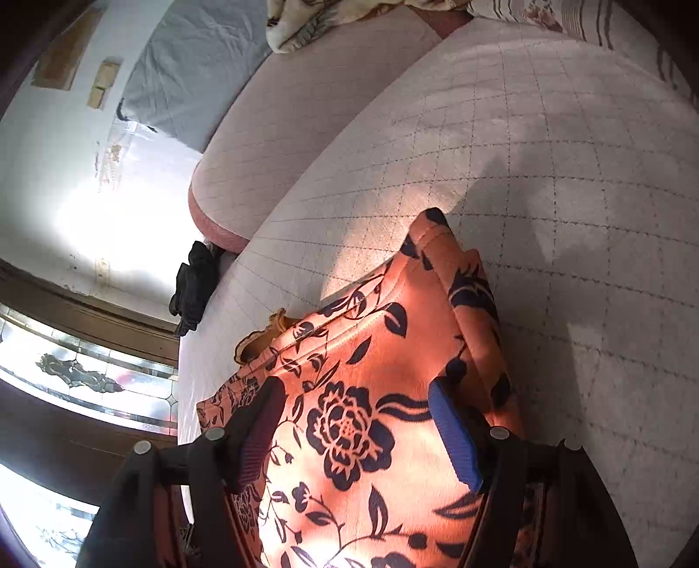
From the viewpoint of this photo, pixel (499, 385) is 3.9 inches away.
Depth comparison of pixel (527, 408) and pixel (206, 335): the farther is pixel (206, 335).
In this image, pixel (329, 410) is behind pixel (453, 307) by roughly 2.3 inches.
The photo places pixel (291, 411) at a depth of 8.4 inches.
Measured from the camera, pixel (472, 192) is 6.8 inches away.
